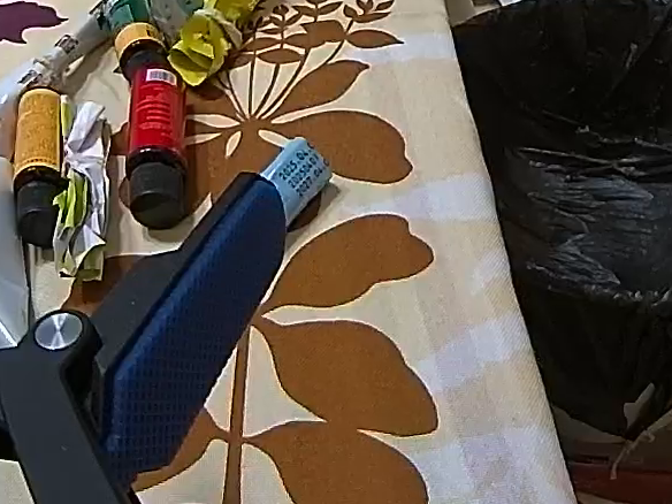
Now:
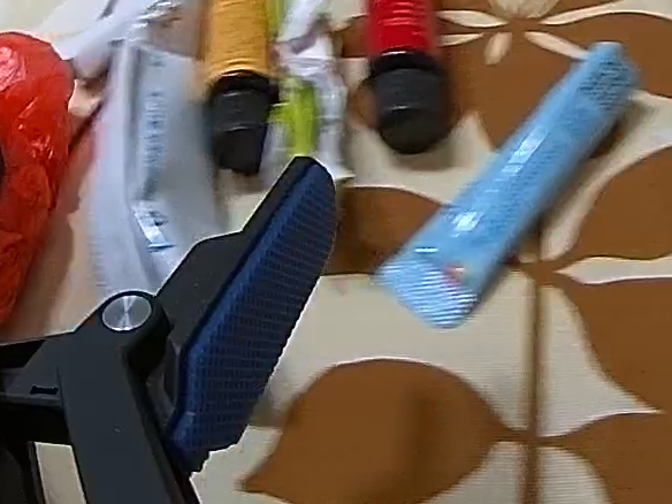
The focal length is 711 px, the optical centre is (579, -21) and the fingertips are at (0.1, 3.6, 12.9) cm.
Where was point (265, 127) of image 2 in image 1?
[55, 209]
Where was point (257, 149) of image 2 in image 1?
[50, 227]
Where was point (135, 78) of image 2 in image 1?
out of view
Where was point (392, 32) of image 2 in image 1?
[145, 135]
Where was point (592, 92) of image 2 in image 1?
[285, 178]
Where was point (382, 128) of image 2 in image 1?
[135, 210]
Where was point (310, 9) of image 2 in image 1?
[89, 117]
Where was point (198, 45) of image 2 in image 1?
[10, 147]
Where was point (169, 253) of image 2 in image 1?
out of view
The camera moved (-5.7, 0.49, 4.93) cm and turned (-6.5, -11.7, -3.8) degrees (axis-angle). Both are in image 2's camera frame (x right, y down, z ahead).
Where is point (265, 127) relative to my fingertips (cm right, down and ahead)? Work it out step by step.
Match in image 1: (55, 209)
Lens distortion: too large to triangulate
Depth ≈ 17.2 cm
Right of the camera ≈ -8.3 cm
Down from the camera ≈ 3.9 cm
From the fingertips = (right, down, depth) - fingertips = (-8.3, 3.9, 17.2) - (0.1, 3.6, 12.9) = (-8.4, 0.3, 4.3) cm
If I closed now, would that point be between the fingertips? no
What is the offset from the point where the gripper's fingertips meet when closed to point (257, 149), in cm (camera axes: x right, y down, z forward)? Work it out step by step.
Match in image 1: (50, 227)
Lens distortion: too large to triangulate
Depth ≈ 17.1 cm
Right of the camera ≈ -8.6 cm
Down from the camera ≈ 4.5 cm
From the fingertips = (right, down, depth) - fingertips = (-8.6, 4.5, 17.1) - (0.1, 3.6, 12.9) = (-8.7, 0.9, 4.2) cm
If I closed now, would that point be between the fingertips? no
